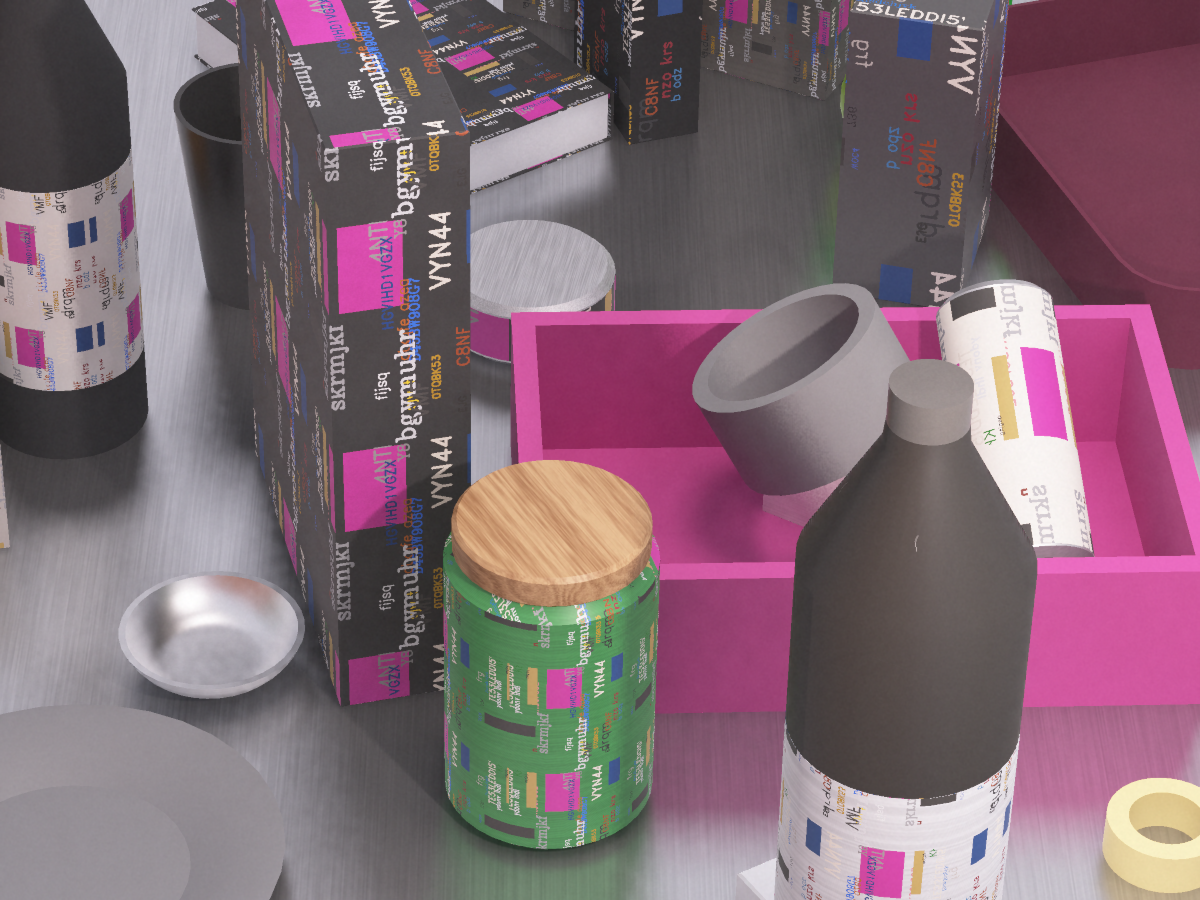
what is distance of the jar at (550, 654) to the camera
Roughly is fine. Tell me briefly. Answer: 5 ft or so.
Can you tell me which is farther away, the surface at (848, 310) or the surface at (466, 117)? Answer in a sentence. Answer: The more distant is the surface at (466, 117).
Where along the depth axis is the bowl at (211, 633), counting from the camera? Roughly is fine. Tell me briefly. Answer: Approximately 6 ft.
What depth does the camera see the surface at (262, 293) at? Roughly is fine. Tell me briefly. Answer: Looks like 6 ft.
